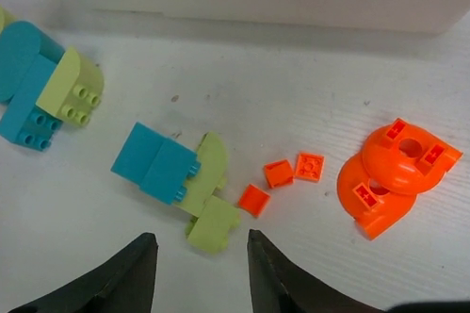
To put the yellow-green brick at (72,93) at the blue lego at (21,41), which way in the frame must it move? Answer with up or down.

up

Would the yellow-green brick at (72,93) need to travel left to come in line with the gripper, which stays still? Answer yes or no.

no

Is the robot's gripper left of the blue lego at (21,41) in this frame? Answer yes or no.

no

